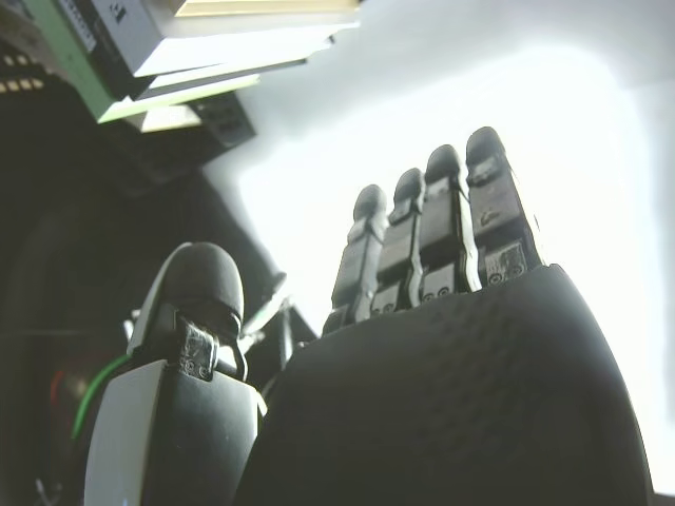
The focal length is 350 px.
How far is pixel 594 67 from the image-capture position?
297mm

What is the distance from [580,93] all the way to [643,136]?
6.9 cm

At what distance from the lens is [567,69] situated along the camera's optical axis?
308 millimetres

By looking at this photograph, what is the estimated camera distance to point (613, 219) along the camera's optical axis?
0.362 metres

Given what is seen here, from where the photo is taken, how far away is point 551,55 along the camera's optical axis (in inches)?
12.11

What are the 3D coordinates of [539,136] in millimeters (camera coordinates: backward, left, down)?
(-350, -181, -134)

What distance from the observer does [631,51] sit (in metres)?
0.279

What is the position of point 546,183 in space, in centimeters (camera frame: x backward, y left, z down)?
(-37.3, -20.0, -9.1)

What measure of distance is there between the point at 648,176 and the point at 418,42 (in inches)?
10.26

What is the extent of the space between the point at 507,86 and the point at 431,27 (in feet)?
0.312

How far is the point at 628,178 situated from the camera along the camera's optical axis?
0.335m

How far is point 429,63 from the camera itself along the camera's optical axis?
14.27 inches

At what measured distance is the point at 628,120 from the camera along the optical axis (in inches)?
12.12

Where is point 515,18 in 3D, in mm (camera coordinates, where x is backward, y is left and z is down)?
(-305, -137, -223)

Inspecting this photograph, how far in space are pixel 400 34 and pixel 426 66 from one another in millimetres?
42

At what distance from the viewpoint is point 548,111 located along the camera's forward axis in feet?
1.097
